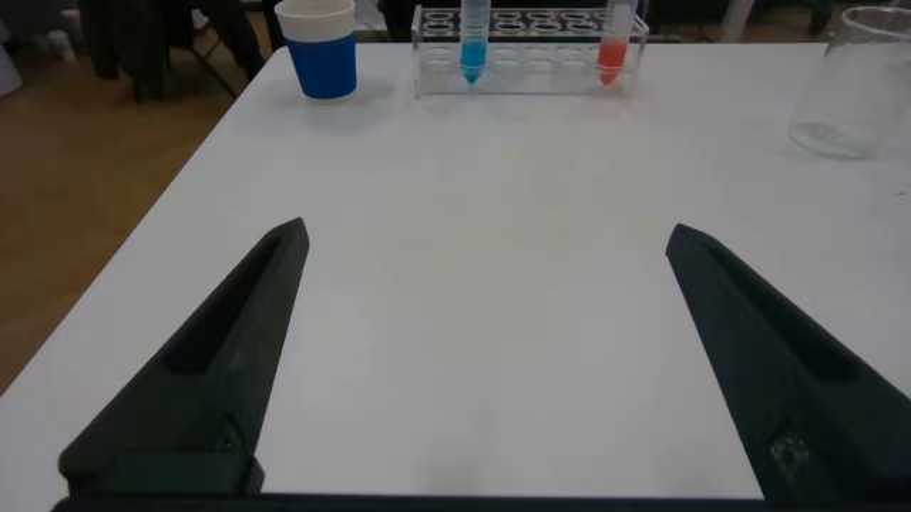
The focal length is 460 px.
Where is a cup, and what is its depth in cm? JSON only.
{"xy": [315, 20], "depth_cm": 42.1}
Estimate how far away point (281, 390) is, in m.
0.25
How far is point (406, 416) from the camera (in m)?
0.23
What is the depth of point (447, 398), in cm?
24.3
